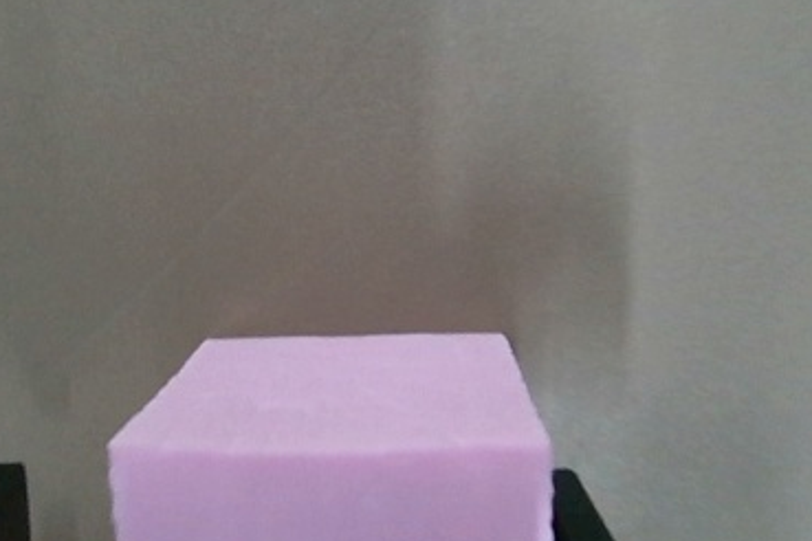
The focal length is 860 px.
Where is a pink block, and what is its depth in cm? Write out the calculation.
Location: (333, 502)
Opposite edges: (115, 523), (549, 523)
Span in pixels = 549 - 115 = 434 px
True span ≈ 6.1 cm
Distance from the camera = focal length * true span / span in pixels = 860 * 6.1 / 434 = 12.1 cm
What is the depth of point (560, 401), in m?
0.175
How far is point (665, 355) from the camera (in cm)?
17.3
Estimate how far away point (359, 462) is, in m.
0.118
